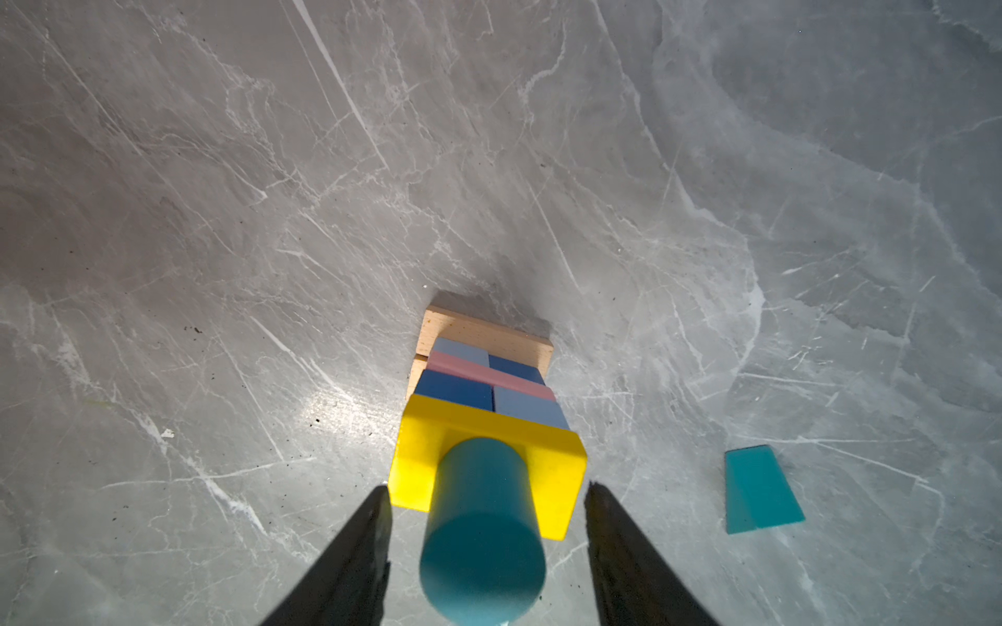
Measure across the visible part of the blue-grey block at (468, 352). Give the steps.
Physical size ~ 2.9 cm
Opposite edges: (434, 343), (489, 359)
Size in pixels = sqrt((489 - 434)**2 + (359 - 343)**2) = 57 px
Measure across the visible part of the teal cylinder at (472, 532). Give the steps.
Physical size ~ 2.6 cm
Opposite edges: (425, 532), (538, 532)
Size in pixels = 538 - 425 = 113 px
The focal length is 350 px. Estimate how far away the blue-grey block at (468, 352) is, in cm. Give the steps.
Depth = focal length * physical size / size in pixels = 350 * 2.9 / 57 = 17.8 cm
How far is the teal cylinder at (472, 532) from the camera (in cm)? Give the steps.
Depth = focal length * physical size / size in pixels = 350 * 2.6 / 113 = 8.1 cm
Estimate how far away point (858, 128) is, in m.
0.20
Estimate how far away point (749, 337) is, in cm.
21.6
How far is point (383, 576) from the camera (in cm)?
8.7
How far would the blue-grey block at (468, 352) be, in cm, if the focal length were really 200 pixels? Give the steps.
Depth = focal length * physical size / size in pixels = 200 * 2.9 / 57 = 10.2 cm
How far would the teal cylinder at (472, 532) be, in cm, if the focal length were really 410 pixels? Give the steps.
Depth = focal length * physical size / size in pixels = 410 * 2.6 / 113 = 9.4 cm
